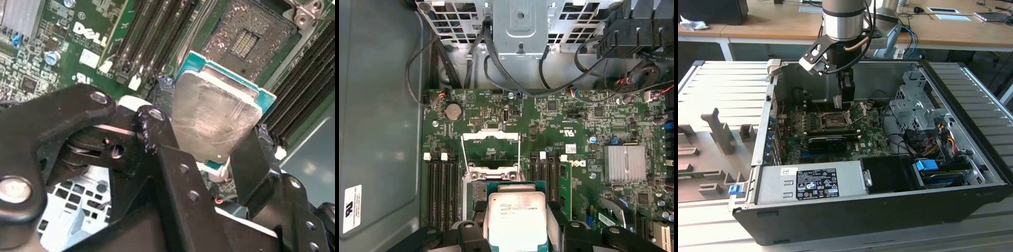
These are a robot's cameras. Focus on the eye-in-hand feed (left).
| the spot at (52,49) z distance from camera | 24.1 centimetres |
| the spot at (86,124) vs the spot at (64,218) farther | the spot at (64,218) |
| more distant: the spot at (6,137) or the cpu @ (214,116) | the cpu @ (214,116) |
